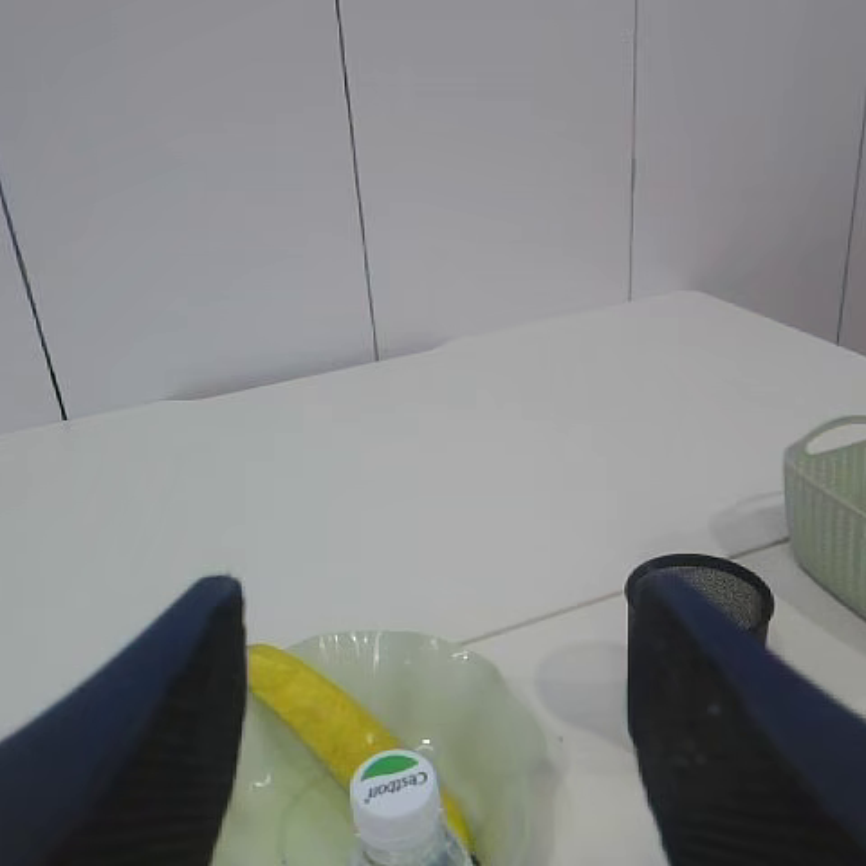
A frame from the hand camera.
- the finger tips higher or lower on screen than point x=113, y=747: higher
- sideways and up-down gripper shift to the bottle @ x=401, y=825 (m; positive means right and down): -0.010, +0.176
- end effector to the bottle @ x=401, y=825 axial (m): 0.137
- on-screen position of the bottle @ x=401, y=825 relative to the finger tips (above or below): below
